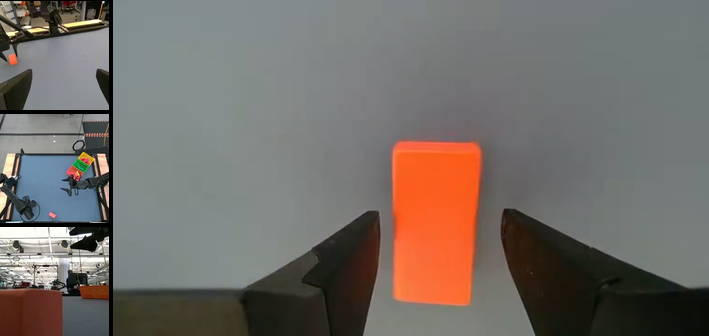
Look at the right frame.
Query: Check whether the width of the block at (436, 222) is under 2 centimetres. (Y/N)
Result: N
Query: So how far away from us is the block at (436, 222) in this picture (centimeters)? Just the number.
Result: 11.2
